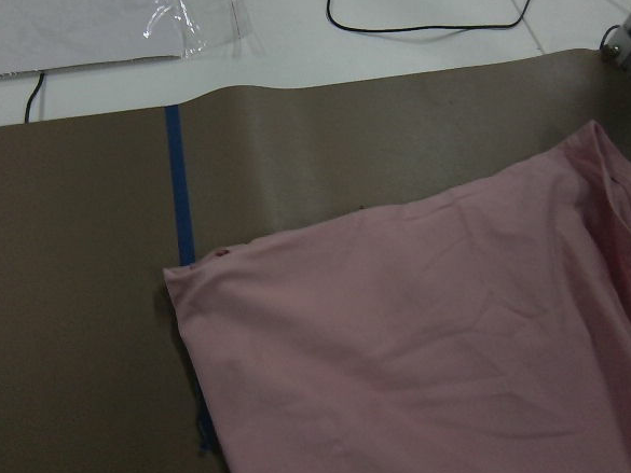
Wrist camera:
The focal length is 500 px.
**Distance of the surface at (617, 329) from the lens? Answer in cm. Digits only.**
31.4

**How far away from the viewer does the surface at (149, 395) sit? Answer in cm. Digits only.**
28.3

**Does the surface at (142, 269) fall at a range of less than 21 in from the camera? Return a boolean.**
True

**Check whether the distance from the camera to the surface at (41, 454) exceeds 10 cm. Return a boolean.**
True

